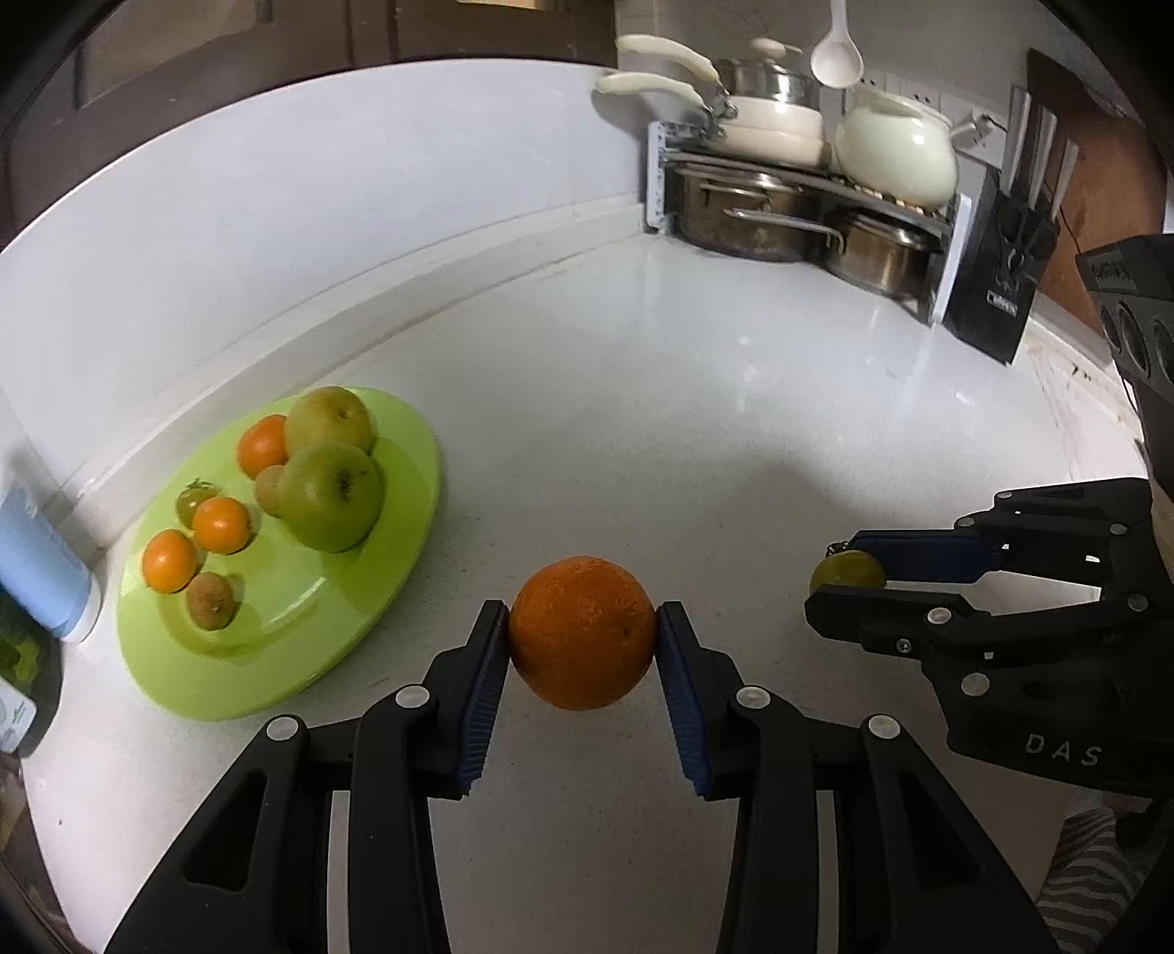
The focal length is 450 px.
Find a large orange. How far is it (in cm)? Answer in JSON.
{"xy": [580, 617], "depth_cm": 10.3}
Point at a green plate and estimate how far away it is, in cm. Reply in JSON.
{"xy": [307, 604], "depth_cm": 17.2}
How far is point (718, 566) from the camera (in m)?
0.189
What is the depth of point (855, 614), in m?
0.115
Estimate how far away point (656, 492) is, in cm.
22.0
